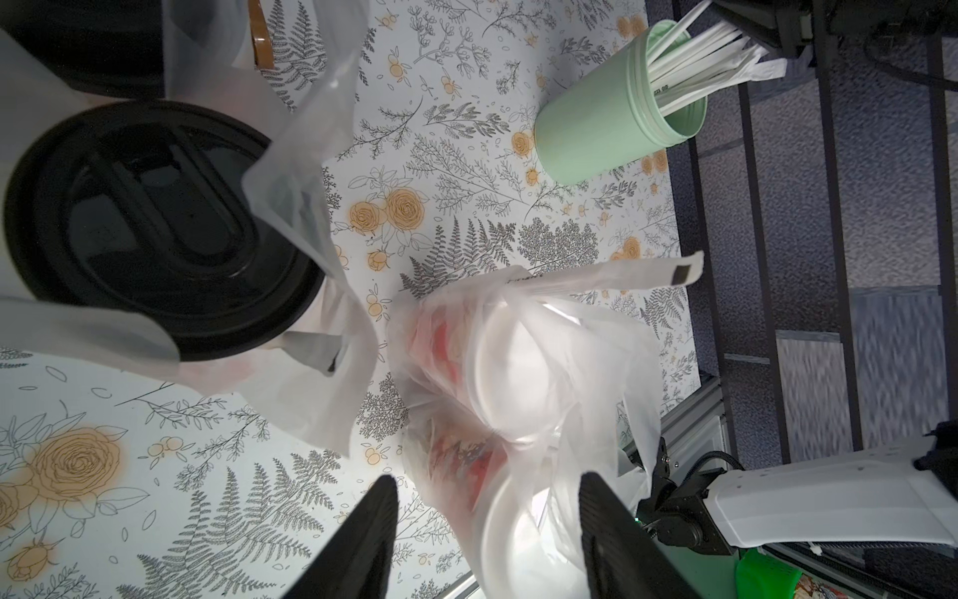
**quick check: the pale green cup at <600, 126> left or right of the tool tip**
Hmm, right.

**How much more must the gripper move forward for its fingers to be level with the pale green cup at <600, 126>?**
0.314 m ahead.

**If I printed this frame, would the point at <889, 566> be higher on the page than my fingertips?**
No.

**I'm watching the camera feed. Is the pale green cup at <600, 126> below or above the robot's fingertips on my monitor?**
The pale green cup at <600, 126> appears above the robot's fingertips in the photo.

